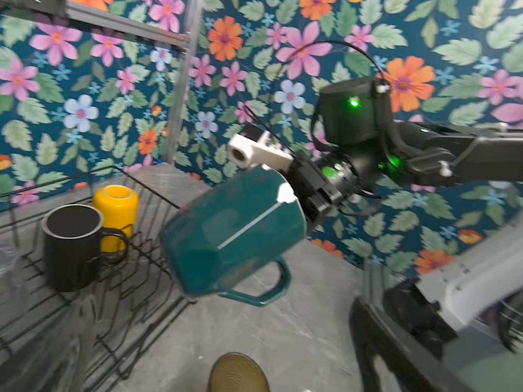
If this picture were projected onto a translucent screen, which side would the dish rack located at x=140, y=300 be on for someone watching from behind it: left or right?
A: right
B: left
-> A
If the gripper slid straight sideways into the yellow mug located at x=117, y=199, which side of the yellow mug located at x=117, y=199, as the camera sees it, would not take the hit, left or right?
A: right
B: left
-> B
Turn this picture upside down. Is the yellow mug located at x=117, y=199 then on the right or left of the dark green mug located at x=235, y=229?
A: left
B: right
-> B
Which vertical line of a 3x3 composition grid lies farther from the dish rack located at x=140, y=300: left or right?
A: right
B: left
-> A
Which would a tape measure from the camera show a bigger reading for, the dark green mug located at x=235, y=229 or the yellow mug located at x=117, y=199?
A: the dark green mug
B: the yellow mug
-> B
By the rule that equal-sized things look smaller with distance, which of two equal-sized objects at these positions would seem smallest, the dark green mug located at x=235, y=229 or the yellow mug located at x=117, y=199?
A: the yellow mug
B: the dark green mug
-> A
